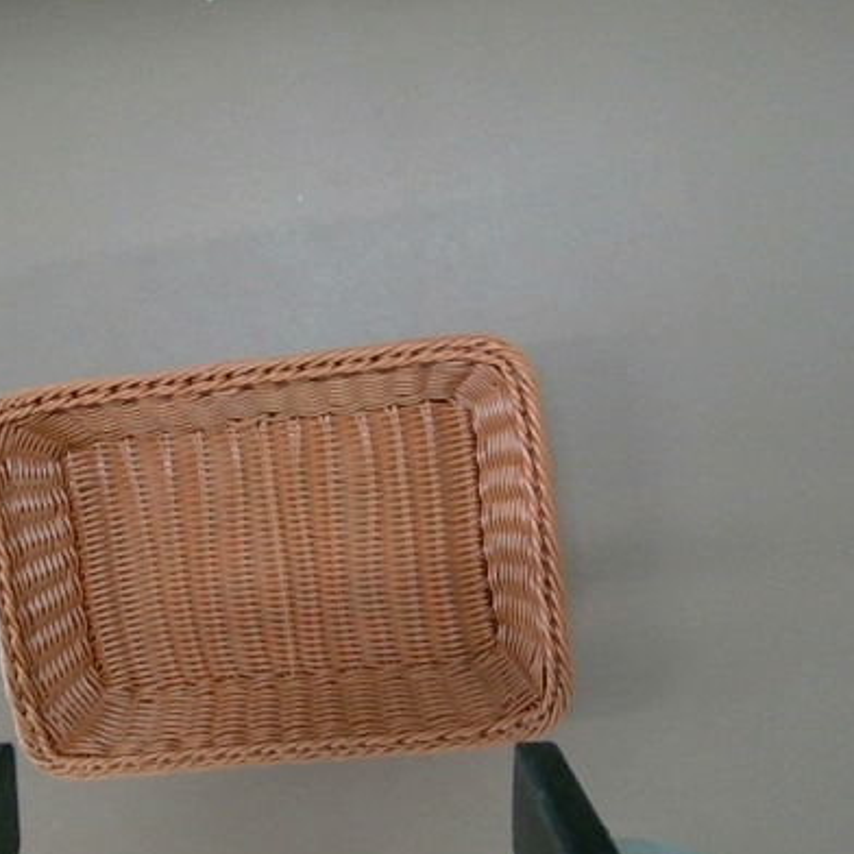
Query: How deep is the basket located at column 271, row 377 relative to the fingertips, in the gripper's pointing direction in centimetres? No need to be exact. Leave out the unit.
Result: 33
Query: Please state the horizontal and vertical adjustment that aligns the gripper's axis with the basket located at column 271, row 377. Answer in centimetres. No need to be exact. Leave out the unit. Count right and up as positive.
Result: [-2, 7]
